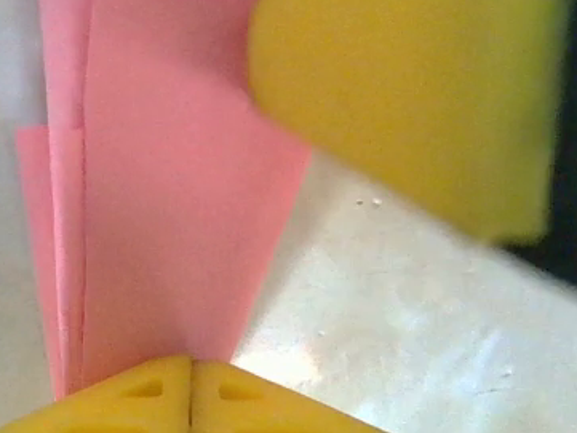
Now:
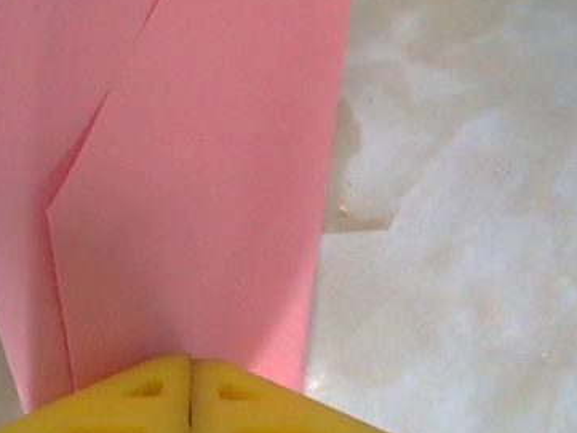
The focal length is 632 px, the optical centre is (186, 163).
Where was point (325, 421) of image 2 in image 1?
on the gripper
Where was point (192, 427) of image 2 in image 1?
on the gripper
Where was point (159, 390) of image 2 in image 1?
on the gripper
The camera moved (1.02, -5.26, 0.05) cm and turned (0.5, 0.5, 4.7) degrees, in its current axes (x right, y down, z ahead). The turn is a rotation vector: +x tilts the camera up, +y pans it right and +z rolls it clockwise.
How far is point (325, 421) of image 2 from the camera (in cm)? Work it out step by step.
Match in image 1: it moves with the camera, so can't triangulate
Depth by eye ≈ 7.2 cm
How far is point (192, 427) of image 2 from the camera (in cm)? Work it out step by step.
Match in image 1: it moves with the camera, so can't triangulate
Depth by eye ≈ 7.0 cm
